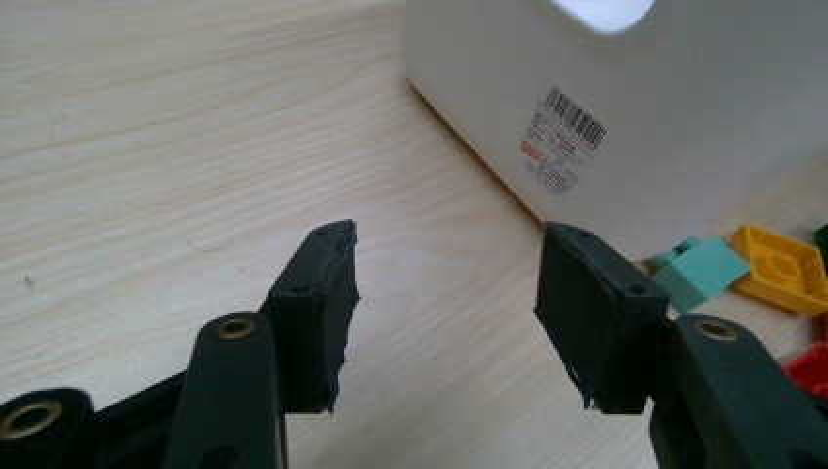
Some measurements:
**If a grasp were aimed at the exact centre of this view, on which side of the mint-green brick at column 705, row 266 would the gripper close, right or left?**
left

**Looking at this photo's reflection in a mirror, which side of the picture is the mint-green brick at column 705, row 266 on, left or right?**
left

